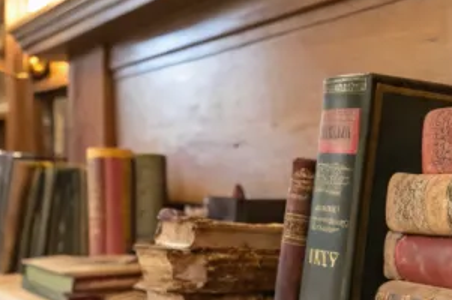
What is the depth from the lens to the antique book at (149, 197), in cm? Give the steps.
Edges: (149, 153), (149, 241)
Physical size parallel to the image plane ≈ 15.4 cm
Size in pixels = 241 - 153 = 88 px
Focal length ≈ 860 px
Distance = focal length * physical size / size in pixels = 860 * 15.4 / 88 = 150.5 cm
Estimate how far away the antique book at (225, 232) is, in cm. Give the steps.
Edges: (157, 227), (280, 242)
Physical size parallel to the image plane ≈ 13.2 cm
Size in pixels = sqrt((280 - 157)^2 + (242 - 227)^2) = 124 px
Distance = focal length * physical size / size in pixels = 860 * 13.2 / 124 = 91.5 cm
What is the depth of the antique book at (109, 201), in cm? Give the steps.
Edges: (109, 147), (110, 255)
Physical size parallel to the image plane ≈ 18.5 cm
Size in pixels = sqrt((110 - 109)^2 + (255 - 147)^2) = 108 px
Distance = focal length * physical size / size in pixels = 860 * 18.5 / 108 = 147.3 cm
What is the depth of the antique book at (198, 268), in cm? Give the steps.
Edges: (140, 267), (276, 273)
Physical size parallel to the image plane ≈ 14.3 cm
Size in pixels = sqrt((276 - 140)^2 + (273 - 267)^2) = 136 px
Distance = focal length * physical size / size in pixels = 860 * 14.3 / 136 = 90.4 cm
